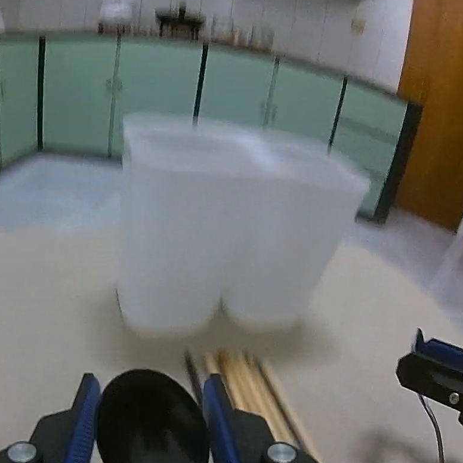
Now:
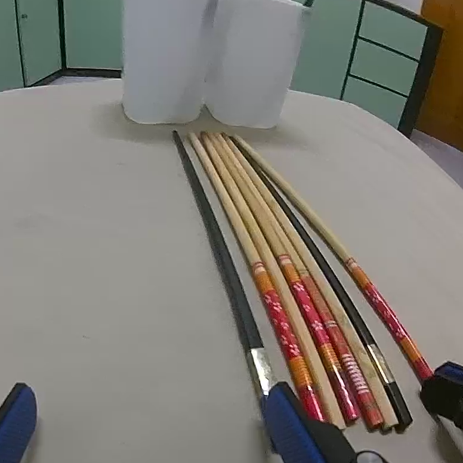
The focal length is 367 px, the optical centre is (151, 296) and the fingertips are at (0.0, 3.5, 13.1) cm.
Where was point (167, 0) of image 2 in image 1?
[191, 186]
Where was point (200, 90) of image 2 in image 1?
[218, 287]
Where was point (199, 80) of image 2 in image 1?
[218, 277]
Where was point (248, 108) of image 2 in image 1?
[273, 309]
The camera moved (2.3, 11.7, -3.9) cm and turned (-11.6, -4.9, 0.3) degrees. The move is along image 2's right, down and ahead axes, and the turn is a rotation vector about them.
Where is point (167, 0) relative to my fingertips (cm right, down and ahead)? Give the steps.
Same point in image 1: (191, 186)
Lens distortion: too large to triangulate
Estimated depth ≈ 19.0 cm
Right of the camera ≈ 1.1 cm
Down from the camera ≈ -20.2 cm
From the fingertips = (right, down, depth) - fingertips = (1.1, -20.2, 19.0) - (0.0, 3.5, 13.1) = (1.1, -23.7, 5.9) cm
Between the fingers? no
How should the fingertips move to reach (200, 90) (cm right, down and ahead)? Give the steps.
Same point in image 1: (218, 287)
Lens distortion: too large to triangulate
Estimated depth ≈ 26.5 cm
Right of the camera ≈ 4.0 cm
Down from the camera ≈ -16.8 cm
From the fingertips = (right, down, depth) - fingertips = (4.0, -16.8, 26.5) - (0.0, 3.5, 13.1) = (4.0, -20.3, 13.4) cm
Between the fingers? no
